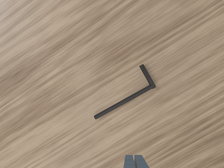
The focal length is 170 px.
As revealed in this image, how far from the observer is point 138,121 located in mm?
217

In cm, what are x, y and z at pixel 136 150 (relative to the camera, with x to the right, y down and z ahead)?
(3.3, 8.9, 22.5)

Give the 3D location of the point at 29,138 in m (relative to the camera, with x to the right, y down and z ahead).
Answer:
(-0.112, 0.073, 0.223)

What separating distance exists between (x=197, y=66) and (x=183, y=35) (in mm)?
41

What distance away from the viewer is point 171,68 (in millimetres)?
202

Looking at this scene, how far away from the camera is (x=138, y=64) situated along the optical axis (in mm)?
202

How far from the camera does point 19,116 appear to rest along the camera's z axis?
0.217 metres

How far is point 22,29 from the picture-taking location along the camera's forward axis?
195 mm

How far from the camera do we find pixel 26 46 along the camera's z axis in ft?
0.654

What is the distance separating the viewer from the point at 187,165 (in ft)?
0.748

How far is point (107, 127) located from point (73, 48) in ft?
0.360

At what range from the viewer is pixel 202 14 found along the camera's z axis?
0.623 ft

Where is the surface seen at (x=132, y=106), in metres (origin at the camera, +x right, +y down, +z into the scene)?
(0.026, 0.029, 0.213)

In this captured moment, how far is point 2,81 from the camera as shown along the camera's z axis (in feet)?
0.684

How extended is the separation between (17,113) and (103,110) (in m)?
0.114
